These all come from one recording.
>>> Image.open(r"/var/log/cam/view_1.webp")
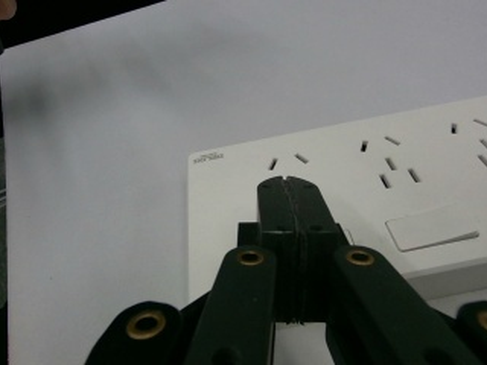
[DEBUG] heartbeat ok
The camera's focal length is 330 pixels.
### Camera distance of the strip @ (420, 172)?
About 13.7cm.

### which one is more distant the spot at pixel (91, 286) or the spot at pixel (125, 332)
That would be the spot at pixel (91, 286).

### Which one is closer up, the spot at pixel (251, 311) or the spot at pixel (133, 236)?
The nearer one is the spot at pixel (251, 311).

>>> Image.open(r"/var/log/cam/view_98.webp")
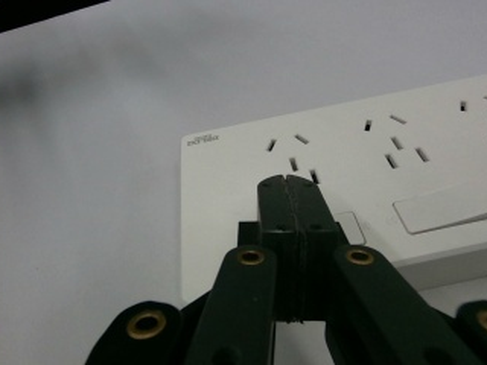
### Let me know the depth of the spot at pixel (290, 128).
Somewhere near 15.0cm.

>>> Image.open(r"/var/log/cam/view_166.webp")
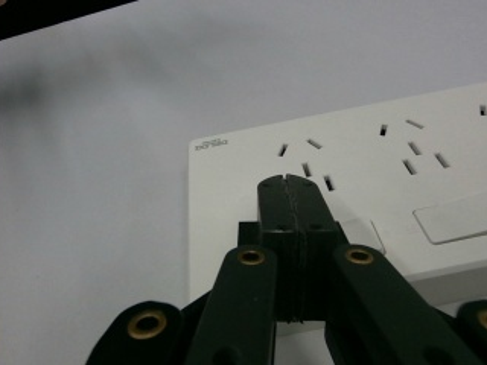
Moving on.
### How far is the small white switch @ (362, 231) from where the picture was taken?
Looks like 10.6cm.

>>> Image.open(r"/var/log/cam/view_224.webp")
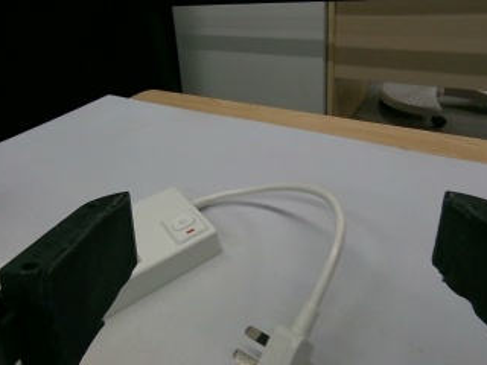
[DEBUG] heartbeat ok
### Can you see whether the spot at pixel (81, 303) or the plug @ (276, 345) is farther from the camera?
The plug @ (276, 345) is further away.

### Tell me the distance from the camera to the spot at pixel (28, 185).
Its depth is about 41.1cm.

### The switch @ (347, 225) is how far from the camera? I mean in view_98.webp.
11.2cm or so.

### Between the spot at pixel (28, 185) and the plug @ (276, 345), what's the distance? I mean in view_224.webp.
Roughly 37.8cm in a straight line.

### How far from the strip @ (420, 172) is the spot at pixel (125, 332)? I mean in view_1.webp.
My estimate is 12.8cm.

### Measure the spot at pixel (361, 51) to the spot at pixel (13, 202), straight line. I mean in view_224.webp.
Best guess: 134.9cm.

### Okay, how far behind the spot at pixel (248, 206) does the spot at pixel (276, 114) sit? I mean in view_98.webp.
That's about 8.8cm.

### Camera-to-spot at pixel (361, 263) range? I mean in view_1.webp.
Depth: 6.8cm.

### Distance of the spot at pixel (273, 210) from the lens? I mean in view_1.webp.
Somewhere near 8.7cm.

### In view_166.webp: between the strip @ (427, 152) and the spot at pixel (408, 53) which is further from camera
The spot at pixel (408, 53).

